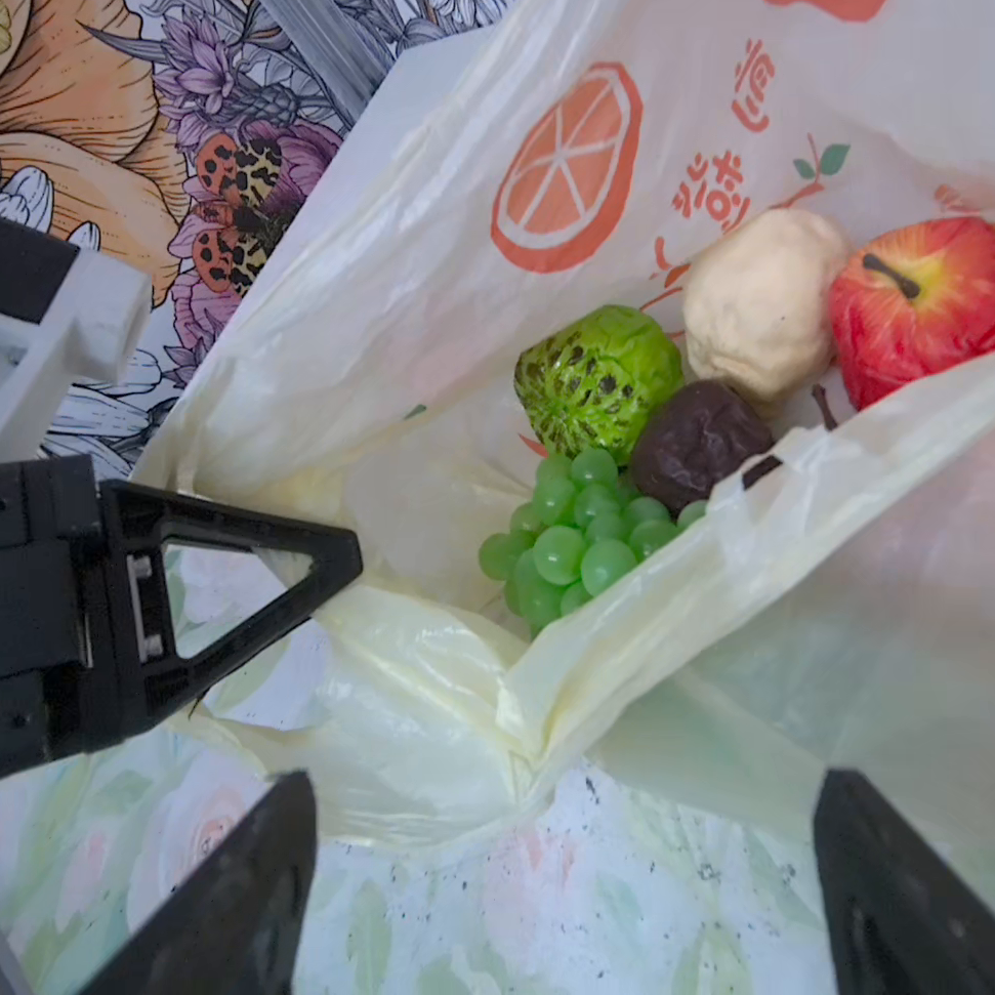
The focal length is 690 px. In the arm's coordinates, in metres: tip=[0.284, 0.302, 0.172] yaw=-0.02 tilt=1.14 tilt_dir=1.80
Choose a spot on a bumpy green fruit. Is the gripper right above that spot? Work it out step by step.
Bumpy green fruit: pixel (596, 377)
Where the gripper would land: (814, 875)
Offset right in the image ≈ -0.039 m
Offset up in the image ≈ 0.155 m
Image right, in the arm's axes = (cos(yaw), sin(yaw)) = (cos(-0.02), sin(-0.02)) = (1.000, -0.020)
Image up, in the arm's axes = (-sin(yaw), cos(yaw)) = (0.020, 1.000)
Move = offset right * image right + offset up * image up = -0.039 * (1.000, -0.020) + 0.155 * (0.020, 1.000) = (-0.036, 0.156) m
Target = tip + move = (0.284, 0.302) + (-0.036, 0.156) = (0.248, 0.458) m
Distance to move = sqrt((-0.036)^2 + 0.156^2) = 0.160 m
Lined up (within 0.02 m)? 0.160 >= 0.02, so no
